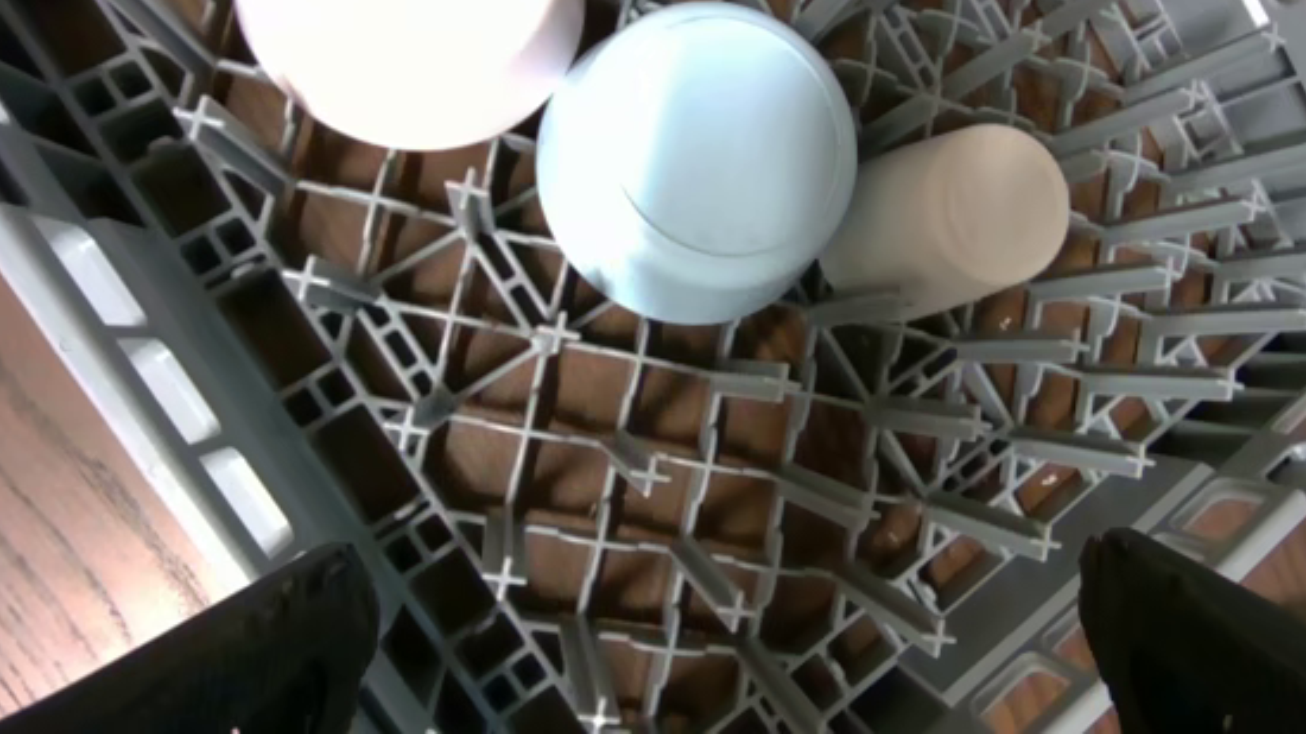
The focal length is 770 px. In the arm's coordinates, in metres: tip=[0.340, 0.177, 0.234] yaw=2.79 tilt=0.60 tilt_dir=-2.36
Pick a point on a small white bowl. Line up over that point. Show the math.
Small white bowl: pixel (696, 150)
Going straight down, the gripper lands at: (551, 432)
Gap right in the image ≈ 0.037 m
Gap up in the image ≈ 0.098 m
Image right, in the arm's axes = (cos(yaw), sin(yaw)) = (cos(2.79), sin(2.79)) = (-0.939, 0.344)
Image up, in the arm's axes = (-sin(yaw), cos(yaw)) = (-0.344, -0.939)
Move = gap right × image right + gap up × image up = 0.037 × (-0.939, 0.344) + 0.098 × (-0.344, -0.939) = (-0.068, -0.079) m
New position = tip + move = (0.340, 0.177) + (-0.068, -0.079) = (0.272, 0.098) m
Distance to move = √((-0.068)² + (-0.079)²) = 0.104 m
Already lined up (within 0.02 m)? 0.104 ≥ 0.02, so no
